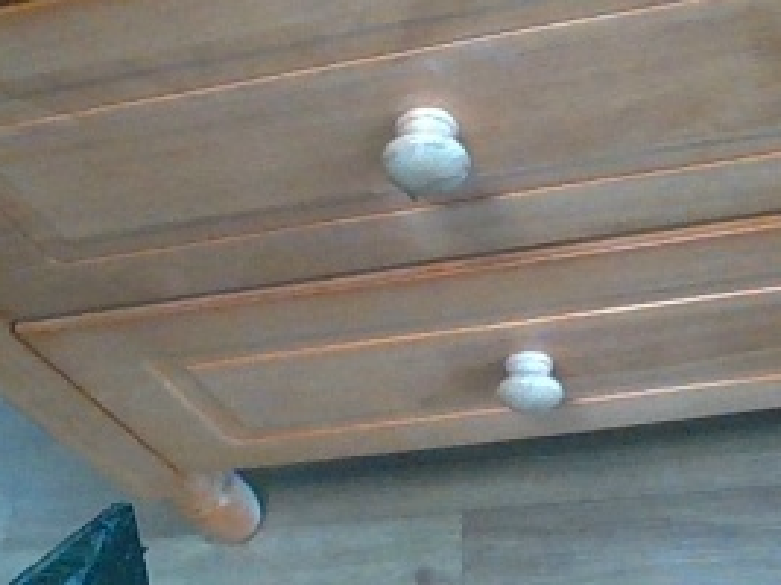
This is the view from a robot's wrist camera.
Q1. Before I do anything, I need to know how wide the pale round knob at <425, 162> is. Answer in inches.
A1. 0.9

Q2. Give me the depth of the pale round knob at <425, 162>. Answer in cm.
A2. 32.1

